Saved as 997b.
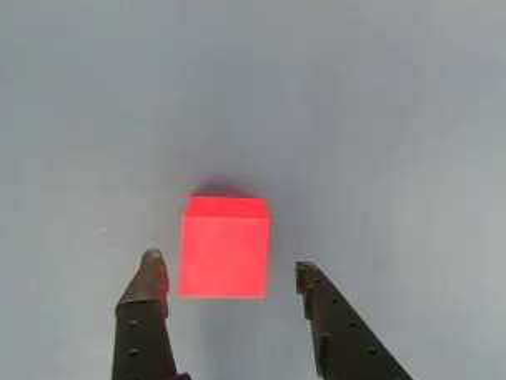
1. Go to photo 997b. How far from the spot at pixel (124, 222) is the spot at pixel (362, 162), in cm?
10.0 centimetres
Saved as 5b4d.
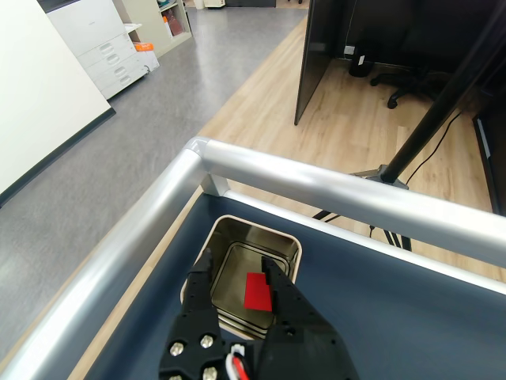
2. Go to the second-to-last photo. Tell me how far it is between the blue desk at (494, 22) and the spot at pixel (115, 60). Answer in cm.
15.0 centimetres
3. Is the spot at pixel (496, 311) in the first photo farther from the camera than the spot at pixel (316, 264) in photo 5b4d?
No
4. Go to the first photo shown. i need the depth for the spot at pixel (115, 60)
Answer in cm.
15.8 centimetres
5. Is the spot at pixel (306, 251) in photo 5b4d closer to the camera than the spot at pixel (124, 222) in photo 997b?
No
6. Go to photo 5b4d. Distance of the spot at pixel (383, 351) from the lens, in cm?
18.1 centimetres
